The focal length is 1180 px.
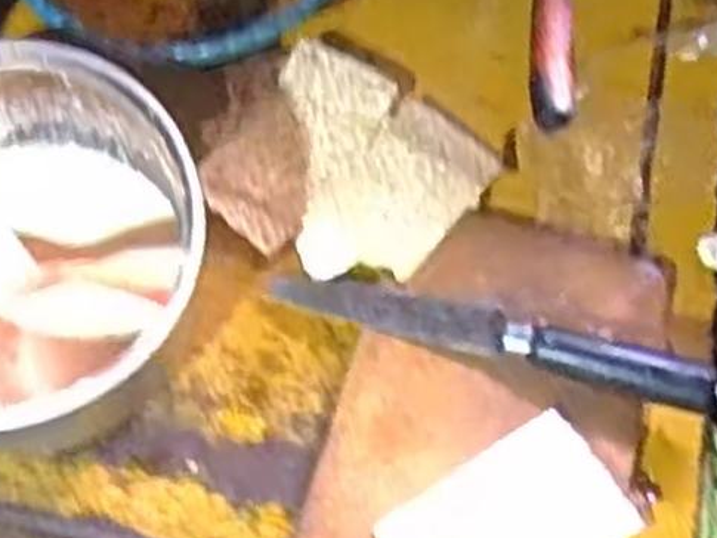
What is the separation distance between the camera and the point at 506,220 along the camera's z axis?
27.06 inches

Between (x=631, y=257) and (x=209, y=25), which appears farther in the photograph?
(x=209, y=25)

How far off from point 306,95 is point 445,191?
0.10m

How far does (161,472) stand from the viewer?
25.31 inches

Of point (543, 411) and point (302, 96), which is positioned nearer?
point (543, 411)

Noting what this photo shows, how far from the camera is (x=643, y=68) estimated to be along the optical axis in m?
0.76

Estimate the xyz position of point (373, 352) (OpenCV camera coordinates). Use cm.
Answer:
(0.8, 4.5, 65.0)

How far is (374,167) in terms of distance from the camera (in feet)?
2.29

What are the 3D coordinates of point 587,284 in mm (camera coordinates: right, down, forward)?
(128, 8, 671)

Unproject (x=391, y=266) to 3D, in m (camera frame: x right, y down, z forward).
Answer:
(0.018, -0.001, 0.673)

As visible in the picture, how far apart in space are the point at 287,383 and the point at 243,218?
0.330 feet

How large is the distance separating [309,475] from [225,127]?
215 millimetres

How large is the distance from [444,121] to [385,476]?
0.22 meters

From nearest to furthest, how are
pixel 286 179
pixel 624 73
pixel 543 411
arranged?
pixel 543 411 < pixel 286 179 < pixel 624 73

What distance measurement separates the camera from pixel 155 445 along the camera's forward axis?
649mm

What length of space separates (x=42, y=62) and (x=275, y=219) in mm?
161

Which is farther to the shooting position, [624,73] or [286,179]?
[624,73]

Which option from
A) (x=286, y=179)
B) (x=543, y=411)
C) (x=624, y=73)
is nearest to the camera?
(x=543, y=411)

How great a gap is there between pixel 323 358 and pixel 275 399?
0.04m

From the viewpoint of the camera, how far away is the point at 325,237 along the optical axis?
682 millimetres

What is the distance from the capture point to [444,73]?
754mm

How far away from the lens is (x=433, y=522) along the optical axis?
0.60 metres

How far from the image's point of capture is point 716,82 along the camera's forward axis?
29.46 inches
